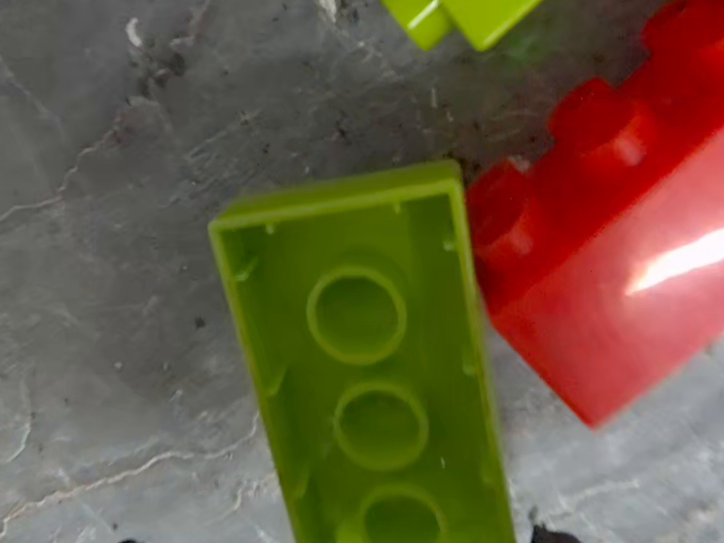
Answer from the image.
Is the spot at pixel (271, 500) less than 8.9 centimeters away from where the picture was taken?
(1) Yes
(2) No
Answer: 2
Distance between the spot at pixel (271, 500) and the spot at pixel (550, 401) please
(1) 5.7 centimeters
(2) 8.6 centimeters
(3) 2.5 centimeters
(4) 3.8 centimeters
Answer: 1
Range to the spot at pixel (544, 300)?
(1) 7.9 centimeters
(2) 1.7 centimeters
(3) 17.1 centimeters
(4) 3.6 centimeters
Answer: 1
